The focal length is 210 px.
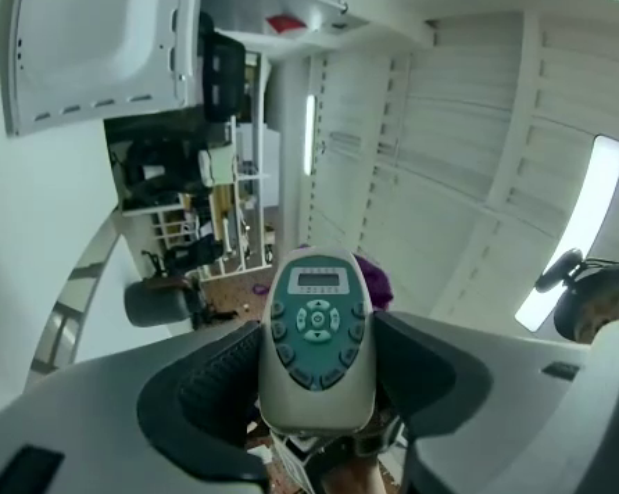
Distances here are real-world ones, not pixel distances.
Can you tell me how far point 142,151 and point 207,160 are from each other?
57.8cm

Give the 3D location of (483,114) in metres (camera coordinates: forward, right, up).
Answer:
(1.144, 1.393, 1.005)

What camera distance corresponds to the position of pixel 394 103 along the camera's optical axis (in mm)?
1865

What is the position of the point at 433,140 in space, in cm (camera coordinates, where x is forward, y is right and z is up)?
(163.4, 118.6, 98.0)

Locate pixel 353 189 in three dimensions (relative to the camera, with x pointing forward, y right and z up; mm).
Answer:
(2891, 631, 825)

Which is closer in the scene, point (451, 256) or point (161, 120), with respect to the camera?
point (161, 120)

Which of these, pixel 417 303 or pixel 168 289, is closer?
pixel 168 289

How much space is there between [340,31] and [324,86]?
6.294ft

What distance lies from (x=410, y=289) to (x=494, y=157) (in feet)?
5.633

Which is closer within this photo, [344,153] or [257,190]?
[344,153]

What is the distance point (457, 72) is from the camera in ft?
3.832

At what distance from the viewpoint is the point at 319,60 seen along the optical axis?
8.610 ft

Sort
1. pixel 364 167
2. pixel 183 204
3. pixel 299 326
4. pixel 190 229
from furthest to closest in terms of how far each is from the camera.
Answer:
pixel 190 229
pixel 364 167
pixel 183 204
pixel 299 326

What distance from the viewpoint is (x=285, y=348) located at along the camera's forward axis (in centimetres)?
9.0

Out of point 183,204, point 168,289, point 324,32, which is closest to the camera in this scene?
point 168,289

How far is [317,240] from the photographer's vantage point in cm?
444.6

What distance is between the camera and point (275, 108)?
363.3 centimetres

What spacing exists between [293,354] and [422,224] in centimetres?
232.1

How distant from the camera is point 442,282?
197.6cm

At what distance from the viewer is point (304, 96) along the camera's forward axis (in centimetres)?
325.5

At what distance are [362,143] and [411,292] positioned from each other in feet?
6.431

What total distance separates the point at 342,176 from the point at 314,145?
663mm

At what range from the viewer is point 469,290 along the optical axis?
1.640 m
